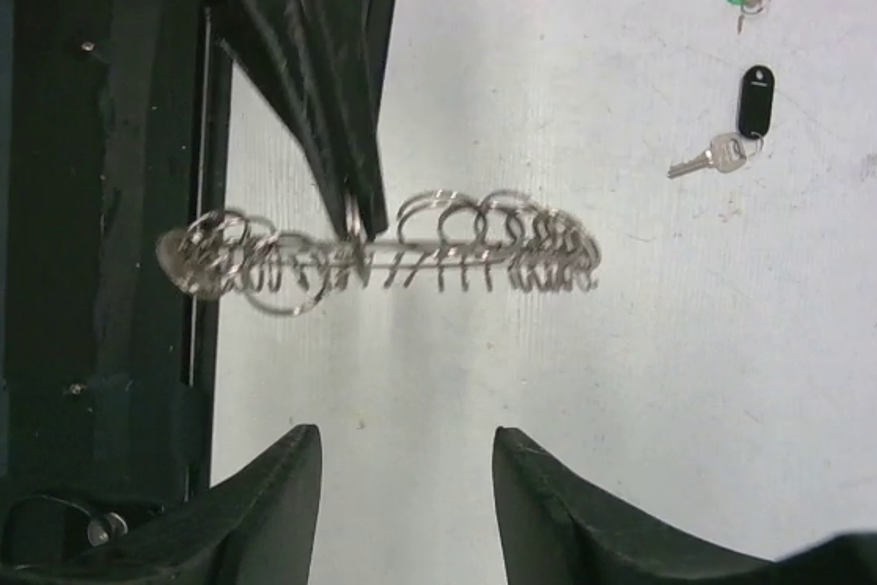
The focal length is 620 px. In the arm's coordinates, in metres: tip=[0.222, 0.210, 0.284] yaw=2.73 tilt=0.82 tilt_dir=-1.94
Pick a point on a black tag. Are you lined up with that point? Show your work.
Black tag: pixel (759, 82)
Going straight down, the gripper lands at: (426, 369)
Error right in the image: about 0.222 m
Error up in the image: about 0.194 m
Image right, in the arm's axes = (cos(yaw), sin(yaw)) = (cos(2.73), sin(2.73)) = (-0.916, 0.400)
Image up, in the arm's axes = (-sin(yaw), cos(yaw)) = (-0.400, -0.916)
Move = error right * image right + error up * image up = 0.222 * (-0.916, 0.400) + 0.194 * (-0.400, -0.916) = (-0.281, -0.089) m
Target = tip + move = (0.222, 0.210) + (-0.281, -0.089) = (-0.059, 0.121) m
Distance to move = sqrt((-0.281)^2 + (-0.089)^2) = 0.295 m
Lined up (within 0.02 m)? 0.295 >= 0.02, so no
